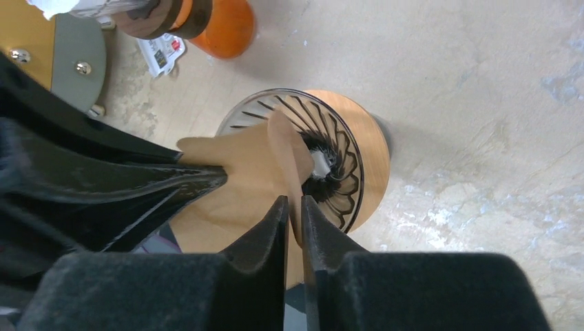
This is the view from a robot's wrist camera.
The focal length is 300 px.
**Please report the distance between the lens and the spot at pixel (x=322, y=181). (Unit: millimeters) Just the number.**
249

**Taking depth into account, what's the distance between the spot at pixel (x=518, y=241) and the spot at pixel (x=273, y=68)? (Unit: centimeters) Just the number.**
34.9

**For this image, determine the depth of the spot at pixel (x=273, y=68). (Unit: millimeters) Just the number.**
399

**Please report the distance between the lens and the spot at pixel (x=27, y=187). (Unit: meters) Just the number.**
0.080

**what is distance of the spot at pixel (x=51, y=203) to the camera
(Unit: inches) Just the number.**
3.9

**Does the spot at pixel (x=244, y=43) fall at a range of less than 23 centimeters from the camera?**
no

